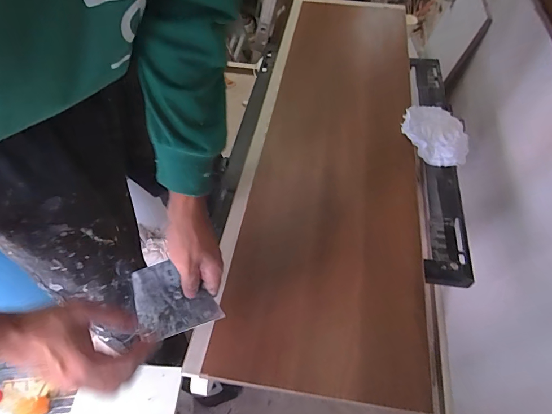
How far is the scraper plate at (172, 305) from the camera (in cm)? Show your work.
Edge pixels: (137, 332), (218, 303)
True size ≈ 11.3 cm
Size in pixels = √((218 − 137)² + (332 − 303)²) = 86 px
Focal length ≈ 350 px
Distance from the camera = focal length × true size / size in pixels = 350 × 11.3 / 86 = 46.0 cm
